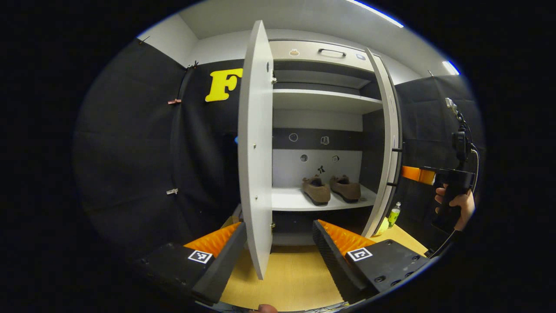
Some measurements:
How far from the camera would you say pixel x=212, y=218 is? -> 37 in, roughly.
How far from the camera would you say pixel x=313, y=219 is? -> 25 in, roughly.
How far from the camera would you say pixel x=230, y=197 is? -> 37 in, roughly.
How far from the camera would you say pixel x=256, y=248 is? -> 9 in, roughly.
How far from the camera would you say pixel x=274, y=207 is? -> 18 in, roughly.
